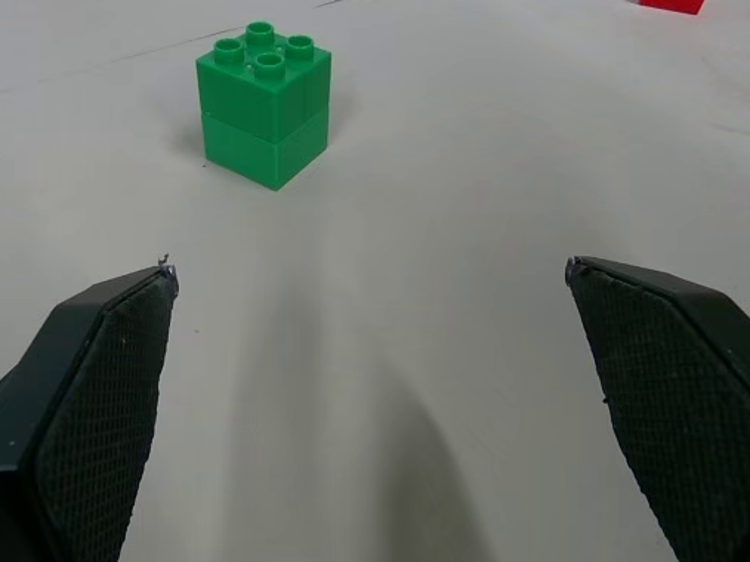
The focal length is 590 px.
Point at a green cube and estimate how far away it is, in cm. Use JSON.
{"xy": [261, 80], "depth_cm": 18.9}
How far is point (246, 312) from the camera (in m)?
0.173
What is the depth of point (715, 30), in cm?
34.3
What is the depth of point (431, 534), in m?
0.127
